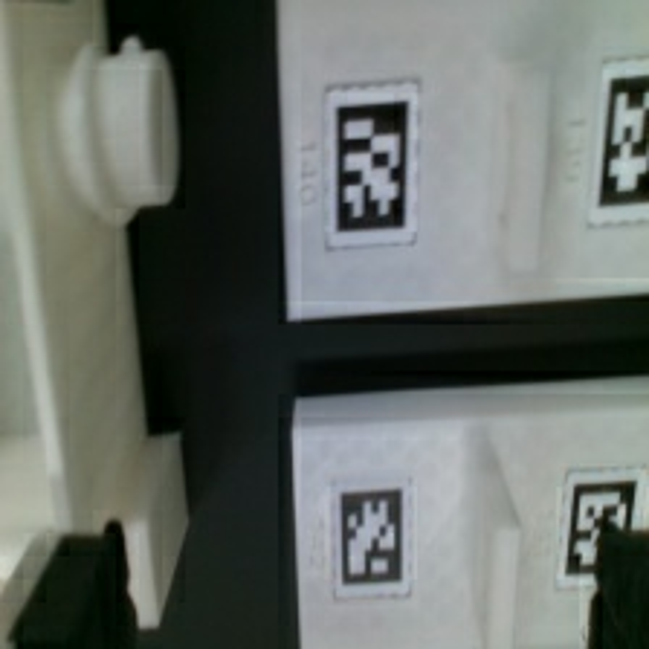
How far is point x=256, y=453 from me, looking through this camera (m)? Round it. 0.16 m
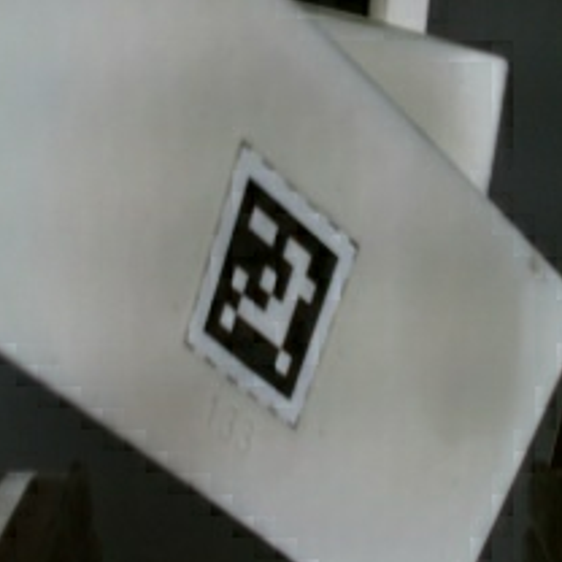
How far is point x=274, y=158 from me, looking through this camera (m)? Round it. 0.08 m
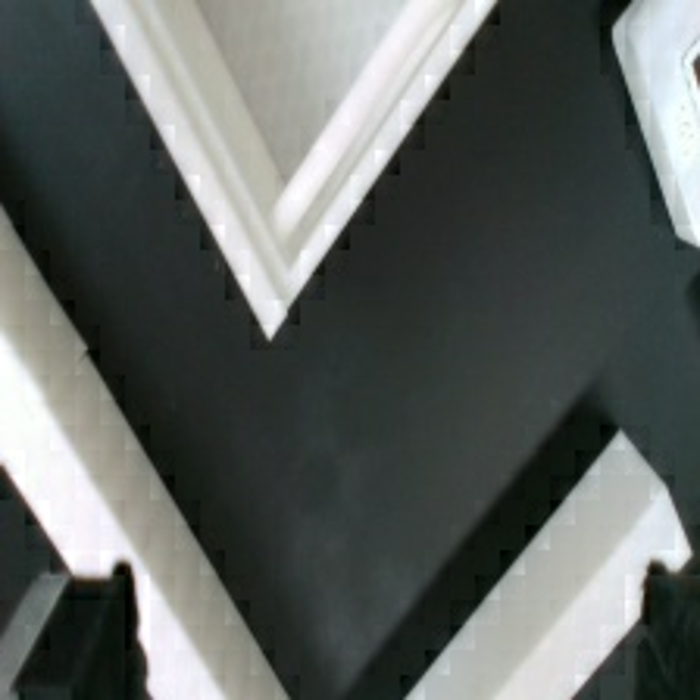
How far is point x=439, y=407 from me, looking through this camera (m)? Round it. 0.20 m
